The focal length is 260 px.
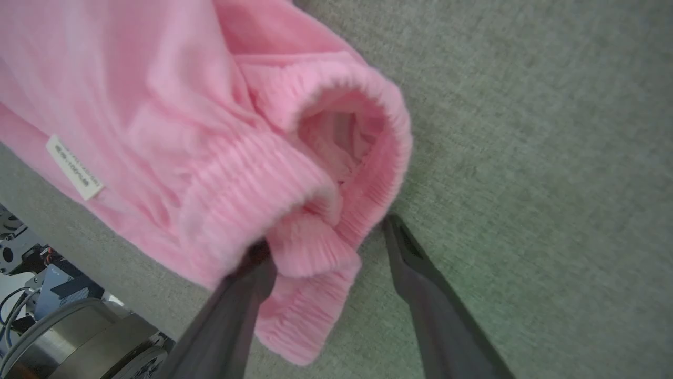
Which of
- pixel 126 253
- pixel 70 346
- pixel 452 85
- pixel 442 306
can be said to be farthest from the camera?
pixel 70 346

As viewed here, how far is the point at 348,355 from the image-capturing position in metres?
0.12

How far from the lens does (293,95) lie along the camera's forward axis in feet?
0.24

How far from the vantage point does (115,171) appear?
90mm

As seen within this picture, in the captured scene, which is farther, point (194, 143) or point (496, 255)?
point (496, 255)

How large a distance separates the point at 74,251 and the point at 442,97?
21.1cm

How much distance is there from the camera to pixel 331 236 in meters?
0.08

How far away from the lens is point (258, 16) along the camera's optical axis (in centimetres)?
8.1

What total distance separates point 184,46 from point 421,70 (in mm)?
74

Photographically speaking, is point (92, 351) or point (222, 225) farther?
point (92, 351)

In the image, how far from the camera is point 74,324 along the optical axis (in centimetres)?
28.2

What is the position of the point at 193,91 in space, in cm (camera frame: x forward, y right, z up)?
(7.2, -4.0, 2.8)

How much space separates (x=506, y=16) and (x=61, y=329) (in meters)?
0.46

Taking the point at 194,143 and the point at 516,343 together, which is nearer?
the point at 194,143

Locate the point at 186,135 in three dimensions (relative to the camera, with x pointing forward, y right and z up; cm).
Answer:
(7.2, -4.1, 1.5)

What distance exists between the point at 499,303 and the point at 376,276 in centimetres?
4.8

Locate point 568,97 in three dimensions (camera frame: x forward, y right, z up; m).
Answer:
(0.083, 0.078, 0.030)

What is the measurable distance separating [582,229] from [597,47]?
6.1cm

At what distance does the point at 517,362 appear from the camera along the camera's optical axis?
102mm

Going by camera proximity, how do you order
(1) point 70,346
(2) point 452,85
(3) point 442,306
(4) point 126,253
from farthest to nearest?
(1) point 70,346, (4) point 126,253, (2) point 452,85, (3) point 442,306

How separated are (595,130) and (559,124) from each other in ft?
0.04

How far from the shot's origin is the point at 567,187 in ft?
0.28

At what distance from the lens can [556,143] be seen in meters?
0.09
